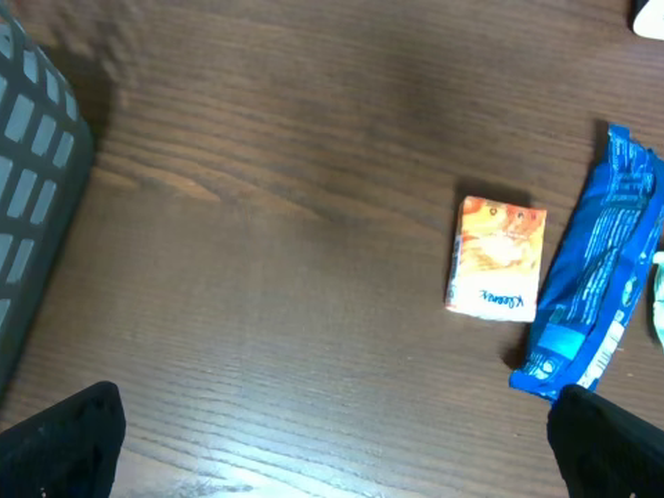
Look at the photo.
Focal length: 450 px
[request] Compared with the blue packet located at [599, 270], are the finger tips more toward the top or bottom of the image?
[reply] Bottom
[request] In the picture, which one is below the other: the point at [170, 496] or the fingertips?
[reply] The point at [170, 496]
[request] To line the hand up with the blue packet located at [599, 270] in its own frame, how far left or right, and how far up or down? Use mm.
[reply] Right: 170 mm and down: 65 mm
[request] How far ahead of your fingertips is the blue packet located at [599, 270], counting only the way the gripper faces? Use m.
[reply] Around 0.181 m
